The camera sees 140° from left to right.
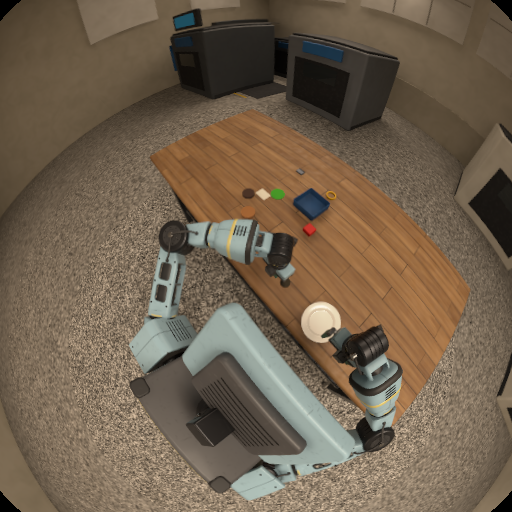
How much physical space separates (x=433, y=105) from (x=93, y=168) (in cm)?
688.6

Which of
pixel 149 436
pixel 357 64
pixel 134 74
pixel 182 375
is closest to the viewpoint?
pixel 182 375

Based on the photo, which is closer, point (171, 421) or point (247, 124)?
point (171, 421)

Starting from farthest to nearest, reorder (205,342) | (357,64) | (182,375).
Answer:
(357,64) → (182,375) → (205,342)

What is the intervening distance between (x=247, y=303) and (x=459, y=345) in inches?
93.98

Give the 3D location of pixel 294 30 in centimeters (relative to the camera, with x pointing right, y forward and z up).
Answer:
(112.4, 346.7, 658.4)

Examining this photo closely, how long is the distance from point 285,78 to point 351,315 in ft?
19.107

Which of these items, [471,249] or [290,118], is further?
[290,118]

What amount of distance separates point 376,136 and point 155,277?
389.1 cm

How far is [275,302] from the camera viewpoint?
84.3 centimetres

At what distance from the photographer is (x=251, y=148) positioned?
127.3 centimetres

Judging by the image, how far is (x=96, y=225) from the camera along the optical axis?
6.930 feet

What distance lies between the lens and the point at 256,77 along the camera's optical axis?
11.303 ft

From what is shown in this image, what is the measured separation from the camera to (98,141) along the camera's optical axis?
3.125 m

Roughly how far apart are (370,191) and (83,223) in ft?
10.540

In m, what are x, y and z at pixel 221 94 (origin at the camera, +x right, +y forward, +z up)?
(-0.710, 3.379, 3.324)

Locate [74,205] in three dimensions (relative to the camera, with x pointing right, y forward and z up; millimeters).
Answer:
(-2811, 2319, 782)

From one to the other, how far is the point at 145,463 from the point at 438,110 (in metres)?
7.142

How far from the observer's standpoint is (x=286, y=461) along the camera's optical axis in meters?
0.248

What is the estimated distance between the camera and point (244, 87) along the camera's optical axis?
11.560 ft

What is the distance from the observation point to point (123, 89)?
3.331m

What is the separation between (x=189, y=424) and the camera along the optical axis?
0.275 meters

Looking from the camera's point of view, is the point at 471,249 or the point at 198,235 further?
the point at 471,249
